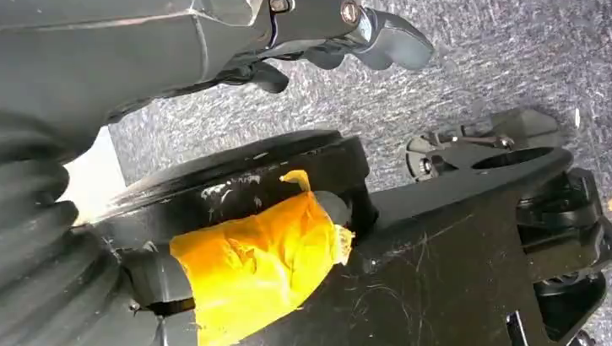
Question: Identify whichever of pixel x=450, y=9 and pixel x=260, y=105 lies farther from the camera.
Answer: pixel x=260, y=105

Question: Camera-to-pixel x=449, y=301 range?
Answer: approx. 0.132m

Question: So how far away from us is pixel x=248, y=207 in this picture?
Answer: approx. 0.110m

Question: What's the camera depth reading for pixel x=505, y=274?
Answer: approx. 0.146m

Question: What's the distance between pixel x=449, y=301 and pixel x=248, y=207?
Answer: approx. 0.083m

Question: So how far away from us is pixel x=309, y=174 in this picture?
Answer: approx. 0.119m

